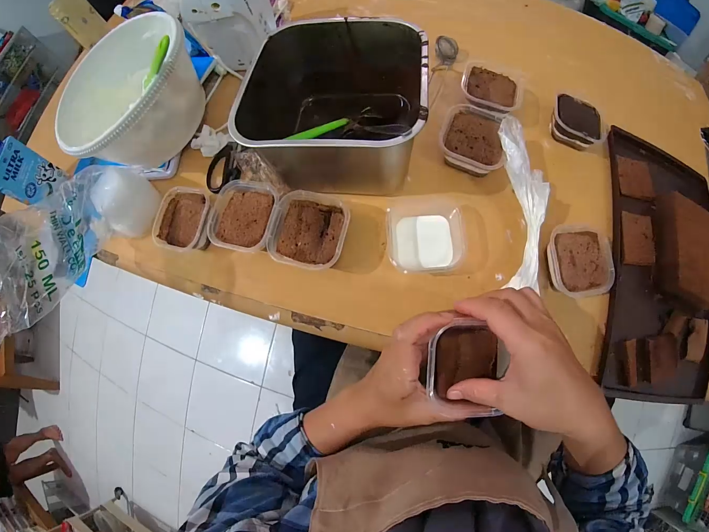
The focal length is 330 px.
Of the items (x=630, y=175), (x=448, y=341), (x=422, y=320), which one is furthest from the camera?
(x=630, y=175)

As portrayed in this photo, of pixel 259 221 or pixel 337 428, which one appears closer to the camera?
pixel 337 428

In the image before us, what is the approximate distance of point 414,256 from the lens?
343 mm

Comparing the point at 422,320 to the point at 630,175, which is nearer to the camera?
the point at 422,320

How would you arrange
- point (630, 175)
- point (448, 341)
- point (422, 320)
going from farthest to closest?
1. point (630, 175)
2. point (448, 341)
3. point (422, 320)

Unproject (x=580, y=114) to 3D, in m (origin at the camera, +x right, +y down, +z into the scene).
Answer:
(0.287, -0.199, 0.308)

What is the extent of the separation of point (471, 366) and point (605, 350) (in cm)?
19.2

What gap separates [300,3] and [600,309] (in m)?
0.69

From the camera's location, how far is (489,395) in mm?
208

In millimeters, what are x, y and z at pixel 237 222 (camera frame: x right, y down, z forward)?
(-130, -48, 343)

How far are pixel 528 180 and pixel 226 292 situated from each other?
14.13 inches

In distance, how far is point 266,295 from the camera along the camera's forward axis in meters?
0.36

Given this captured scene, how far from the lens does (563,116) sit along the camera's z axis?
313 mm

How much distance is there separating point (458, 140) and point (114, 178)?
1.429 ft

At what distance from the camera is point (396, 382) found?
0.24 m

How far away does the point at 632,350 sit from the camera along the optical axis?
0.27m

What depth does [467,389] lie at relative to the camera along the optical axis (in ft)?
0.74

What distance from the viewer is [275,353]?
3.606 feet

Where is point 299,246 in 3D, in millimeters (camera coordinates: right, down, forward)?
(-56, -20, 328)

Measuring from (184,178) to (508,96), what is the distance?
1.465 ft

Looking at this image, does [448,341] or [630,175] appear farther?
[630,175]

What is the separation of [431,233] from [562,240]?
0.476 feet

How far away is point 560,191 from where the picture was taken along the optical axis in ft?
1.12
